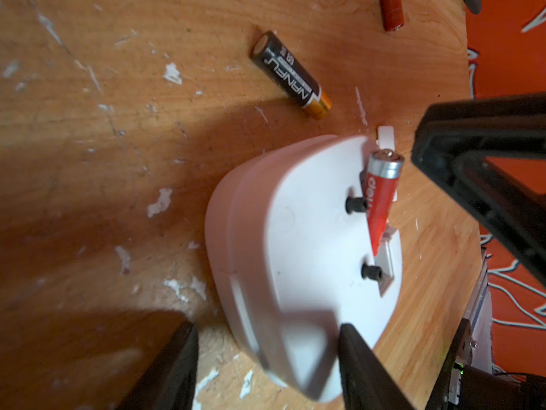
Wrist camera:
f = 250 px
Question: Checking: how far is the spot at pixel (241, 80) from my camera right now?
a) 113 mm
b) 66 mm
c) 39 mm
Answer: a) 113 mm

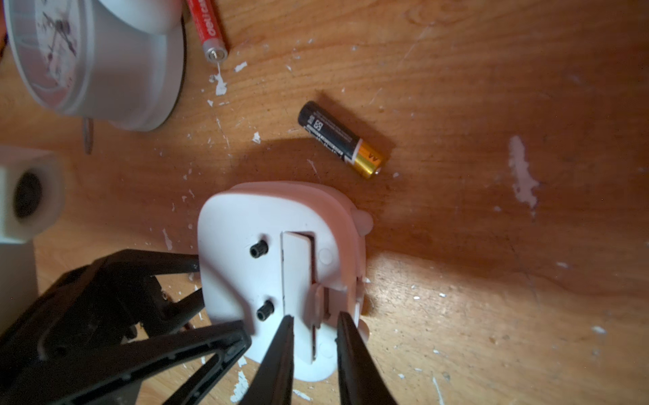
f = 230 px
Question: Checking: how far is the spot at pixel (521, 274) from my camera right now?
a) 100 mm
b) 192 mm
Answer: a) 100 mm

